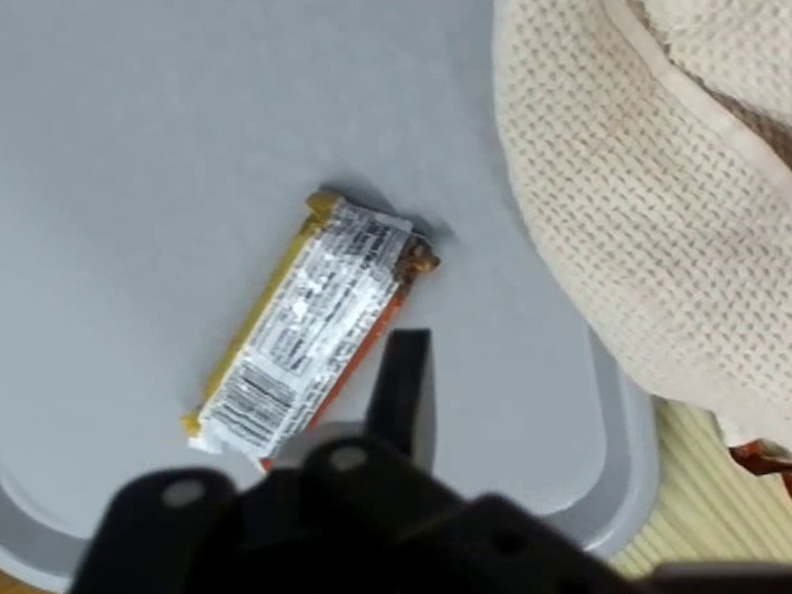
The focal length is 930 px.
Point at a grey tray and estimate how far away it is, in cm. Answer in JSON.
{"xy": [73, 26], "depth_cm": 31.5}
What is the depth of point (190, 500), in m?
0.104
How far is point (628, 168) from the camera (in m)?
0.281
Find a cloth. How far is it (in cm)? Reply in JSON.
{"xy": [776, 217], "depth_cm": 26.3}
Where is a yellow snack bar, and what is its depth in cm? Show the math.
Pixel: (356, 258)
Opposite edges: (254, 307), (356, 364)
Apparent span = √((356 − 254)² + (364 − 307)²) = 117 px
Real span ≈ 4.1 cm
Distance from the camera = focal length × real span / apparent span = 930 × 4.1 / 117 = 32.6 cm
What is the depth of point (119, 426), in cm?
38.6
